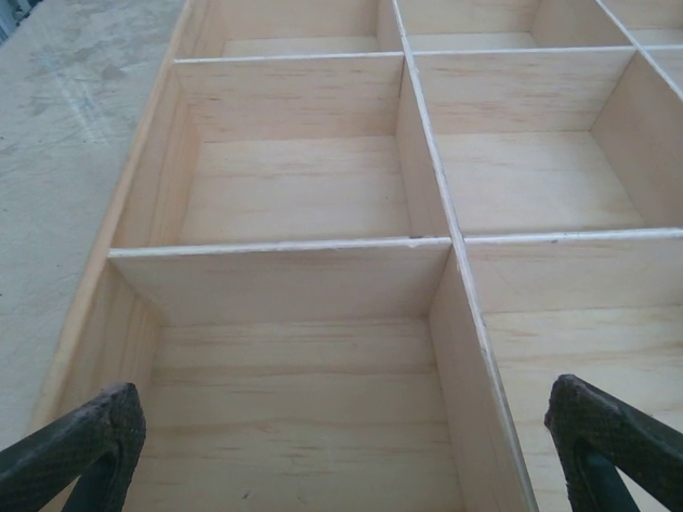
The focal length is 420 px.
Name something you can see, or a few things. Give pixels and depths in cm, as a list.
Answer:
- grid box (430, 241): 13.0 cm

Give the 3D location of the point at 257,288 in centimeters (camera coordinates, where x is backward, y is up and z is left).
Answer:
(-14.6, -1.1, 2.9)

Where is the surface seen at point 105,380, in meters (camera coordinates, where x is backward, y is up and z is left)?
(-0.122, -0.037, 0.069)

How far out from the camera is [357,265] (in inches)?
5.41

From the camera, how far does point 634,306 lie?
0.17 metres

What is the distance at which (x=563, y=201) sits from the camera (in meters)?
0.20

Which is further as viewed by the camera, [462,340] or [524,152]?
[524,152]

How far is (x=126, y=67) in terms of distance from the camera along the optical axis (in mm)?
275

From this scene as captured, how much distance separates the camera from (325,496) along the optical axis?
0.13 metres

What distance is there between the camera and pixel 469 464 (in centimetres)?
12.5

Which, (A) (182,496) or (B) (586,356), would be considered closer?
(A) (182,496)

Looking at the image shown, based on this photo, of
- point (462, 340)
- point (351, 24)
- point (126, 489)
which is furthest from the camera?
point (351, 24)

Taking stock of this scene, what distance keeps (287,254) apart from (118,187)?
6.6cm

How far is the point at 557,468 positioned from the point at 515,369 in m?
0.03

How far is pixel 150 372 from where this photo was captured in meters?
0.15

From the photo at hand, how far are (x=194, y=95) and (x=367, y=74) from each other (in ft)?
0.28

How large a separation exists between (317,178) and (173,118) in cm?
7.1

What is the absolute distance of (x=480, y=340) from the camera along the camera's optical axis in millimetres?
112
